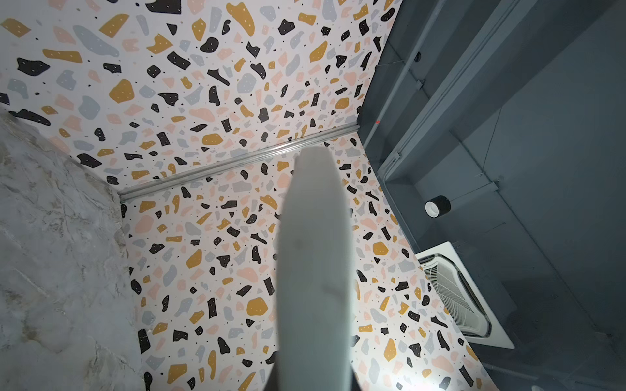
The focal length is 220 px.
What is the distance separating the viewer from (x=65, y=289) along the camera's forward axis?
16.18 inches

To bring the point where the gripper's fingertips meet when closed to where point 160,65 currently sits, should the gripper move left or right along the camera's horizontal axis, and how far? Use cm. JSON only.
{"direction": "left", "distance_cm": 32.8}

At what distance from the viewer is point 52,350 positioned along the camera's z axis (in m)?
0.355

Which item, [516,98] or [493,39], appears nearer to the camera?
[493,39]

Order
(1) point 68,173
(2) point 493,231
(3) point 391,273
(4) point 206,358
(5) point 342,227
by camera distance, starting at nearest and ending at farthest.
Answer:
(5) point 342,227
(1) point 68,173
(4) point 206,358
(3) point 391,273
(2) point 493,231

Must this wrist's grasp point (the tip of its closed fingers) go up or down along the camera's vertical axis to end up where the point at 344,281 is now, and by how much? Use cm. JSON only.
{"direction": "up", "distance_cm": 3.2}

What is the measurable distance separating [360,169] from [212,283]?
704 millimetres

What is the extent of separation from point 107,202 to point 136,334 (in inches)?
13.57

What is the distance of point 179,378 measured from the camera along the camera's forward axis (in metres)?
0.601

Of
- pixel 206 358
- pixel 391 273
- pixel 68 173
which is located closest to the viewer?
pixel 68 173

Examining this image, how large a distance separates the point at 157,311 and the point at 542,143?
2.914 meters

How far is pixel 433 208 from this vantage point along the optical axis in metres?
2.052

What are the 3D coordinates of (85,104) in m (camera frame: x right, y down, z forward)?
(-0.492, -0.204, 0.482)

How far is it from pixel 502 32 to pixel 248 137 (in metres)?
2.148

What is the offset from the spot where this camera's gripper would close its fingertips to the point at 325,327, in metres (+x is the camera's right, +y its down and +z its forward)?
(0.004, -0.021, -0.041)

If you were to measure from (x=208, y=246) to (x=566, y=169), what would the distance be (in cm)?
274.1

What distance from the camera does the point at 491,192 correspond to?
2.394 m

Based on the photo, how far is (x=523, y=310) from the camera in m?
2.089

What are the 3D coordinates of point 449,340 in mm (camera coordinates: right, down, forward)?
(486, 446, 762)

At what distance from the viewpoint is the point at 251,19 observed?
0.486 m

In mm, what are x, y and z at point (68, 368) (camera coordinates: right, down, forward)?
(-406, 260, 368)

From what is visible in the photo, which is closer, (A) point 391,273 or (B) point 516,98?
(A) point 391,273

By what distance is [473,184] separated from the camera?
8.377ft

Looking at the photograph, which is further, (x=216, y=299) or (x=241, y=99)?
(x=216, y=299)

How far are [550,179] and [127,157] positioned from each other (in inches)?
116.39

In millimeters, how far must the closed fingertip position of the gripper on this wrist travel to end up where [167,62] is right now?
605

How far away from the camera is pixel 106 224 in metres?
0.586
